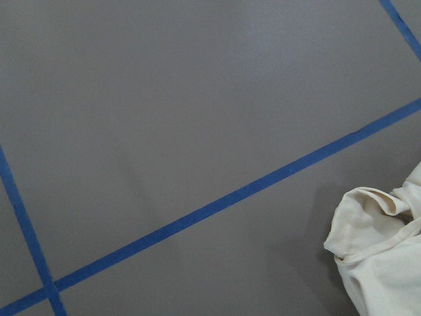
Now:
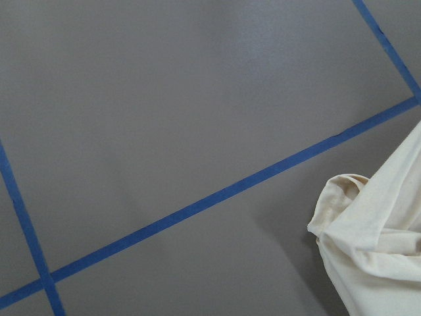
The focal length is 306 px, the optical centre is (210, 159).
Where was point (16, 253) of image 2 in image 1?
[18, 260]
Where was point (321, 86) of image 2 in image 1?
[337, 80]
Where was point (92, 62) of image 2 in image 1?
[94, 58]
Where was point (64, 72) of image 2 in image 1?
[65, 69]
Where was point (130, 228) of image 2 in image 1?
[137, 234]
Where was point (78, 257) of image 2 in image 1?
[83, 264]
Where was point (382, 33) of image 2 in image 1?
[402, 22]
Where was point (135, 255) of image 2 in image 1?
[143, 262]
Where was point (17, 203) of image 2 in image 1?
[18, 209]
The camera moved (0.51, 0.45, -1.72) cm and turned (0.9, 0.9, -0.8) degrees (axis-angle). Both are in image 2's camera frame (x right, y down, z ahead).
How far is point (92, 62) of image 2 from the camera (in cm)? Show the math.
Match in image 1: (94, 58)
Lens distortion: small
Without the rotation = (94, 58) rotated by (-0.9, -0.9, 0.8) degrees = (90, 61)
Shift in x = 90 - 92 = -2 px, too small to triangulate
Depth ≈ 31.2 cm
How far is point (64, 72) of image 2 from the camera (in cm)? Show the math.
Match in image 1: (65, 69)
Lens distortion: small
Without the rotation = (65, 69) rotated by (-0.9, -0.9, 0.8) degrees = (61, 71)
Shift in x = 61 - 64 = -3 px, too small to triangulate
Depth ≈ 31.0 cm
